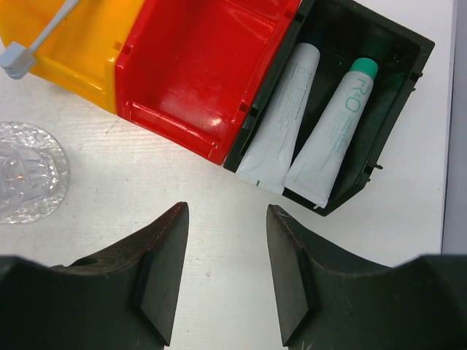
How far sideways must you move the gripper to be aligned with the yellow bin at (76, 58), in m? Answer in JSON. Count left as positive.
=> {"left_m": 0.170}
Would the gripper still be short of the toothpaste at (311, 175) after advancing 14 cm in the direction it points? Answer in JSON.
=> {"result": false}
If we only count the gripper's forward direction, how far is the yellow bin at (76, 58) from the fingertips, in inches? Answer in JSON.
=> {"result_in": 8.7}
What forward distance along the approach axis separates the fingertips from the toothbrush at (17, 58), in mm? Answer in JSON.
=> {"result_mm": 163}
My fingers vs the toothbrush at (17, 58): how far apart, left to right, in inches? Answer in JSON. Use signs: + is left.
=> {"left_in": 7.5}
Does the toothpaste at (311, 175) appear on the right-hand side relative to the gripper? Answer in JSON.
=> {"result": true}
